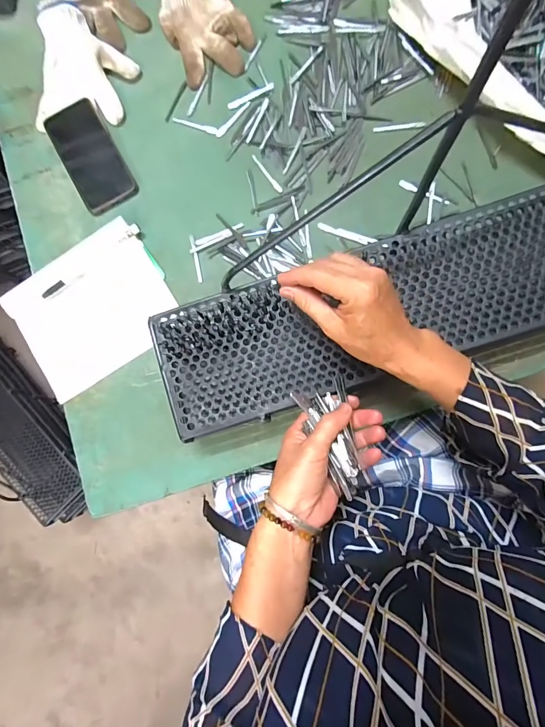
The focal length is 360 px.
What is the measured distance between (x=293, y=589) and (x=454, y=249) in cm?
37.0

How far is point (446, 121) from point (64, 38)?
56.7 cm

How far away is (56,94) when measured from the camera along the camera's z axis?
516 millimetres

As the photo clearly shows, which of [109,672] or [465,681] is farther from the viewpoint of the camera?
[109,672]

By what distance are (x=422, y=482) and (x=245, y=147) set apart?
19.51 inches

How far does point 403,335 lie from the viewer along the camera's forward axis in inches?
12.04

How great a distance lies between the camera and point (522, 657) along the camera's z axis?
7.68 inches

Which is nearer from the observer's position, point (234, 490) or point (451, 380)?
point (451, 380)

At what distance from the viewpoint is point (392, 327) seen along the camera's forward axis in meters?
0.299

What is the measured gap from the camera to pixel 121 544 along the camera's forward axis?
105.5 cm

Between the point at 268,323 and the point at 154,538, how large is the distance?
0.924 m

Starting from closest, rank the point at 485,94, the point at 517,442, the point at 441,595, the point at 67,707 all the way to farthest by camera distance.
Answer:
the point at 441,595
the point at 517,442
the point at 485,94
the point at 67,707

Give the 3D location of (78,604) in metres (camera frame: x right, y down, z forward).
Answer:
(-0.566, 0.702, 1.051)

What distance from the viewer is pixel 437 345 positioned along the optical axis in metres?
0.313

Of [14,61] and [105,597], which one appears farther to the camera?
[105,597]

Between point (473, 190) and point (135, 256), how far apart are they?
1.484 feet

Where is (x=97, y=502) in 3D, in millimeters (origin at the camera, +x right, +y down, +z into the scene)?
(-218, 173, 449)

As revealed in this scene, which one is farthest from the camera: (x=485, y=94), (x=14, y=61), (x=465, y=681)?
(x=14, y=61)

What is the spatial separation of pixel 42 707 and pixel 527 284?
1535 millimetres

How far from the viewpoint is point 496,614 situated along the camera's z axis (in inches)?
8.61

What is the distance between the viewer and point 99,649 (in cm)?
103.6

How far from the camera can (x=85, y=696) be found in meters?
1.017

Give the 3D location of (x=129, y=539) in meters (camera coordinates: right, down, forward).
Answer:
(-0.419, 0.516, 1.057)
